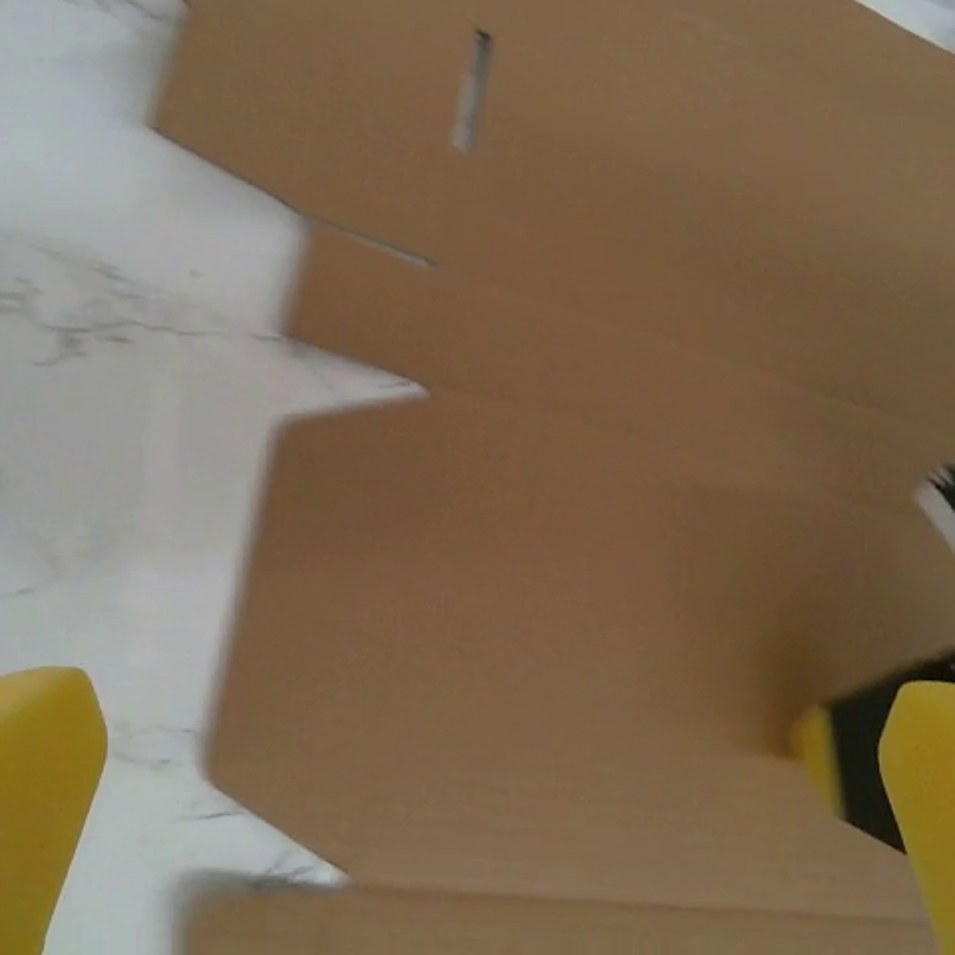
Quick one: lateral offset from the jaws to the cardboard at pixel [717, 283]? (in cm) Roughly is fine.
10 cm right

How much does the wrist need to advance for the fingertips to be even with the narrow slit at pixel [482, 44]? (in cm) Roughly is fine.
31 cm

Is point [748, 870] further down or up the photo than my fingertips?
down

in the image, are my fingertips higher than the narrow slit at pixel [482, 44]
no

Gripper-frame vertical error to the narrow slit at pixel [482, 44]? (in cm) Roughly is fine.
7 cm up

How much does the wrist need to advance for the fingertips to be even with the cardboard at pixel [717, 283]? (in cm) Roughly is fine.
27 cm

